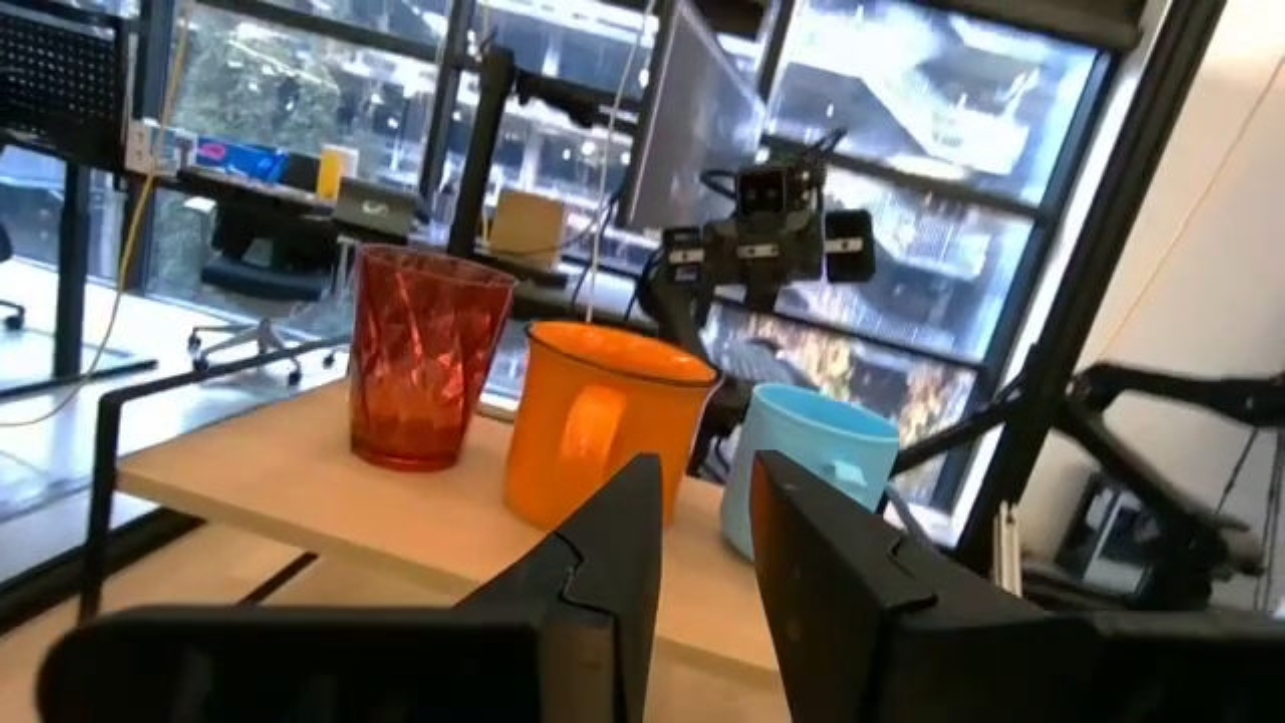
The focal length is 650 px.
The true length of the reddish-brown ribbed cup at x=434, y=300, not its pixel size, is 13.0 centimeters.
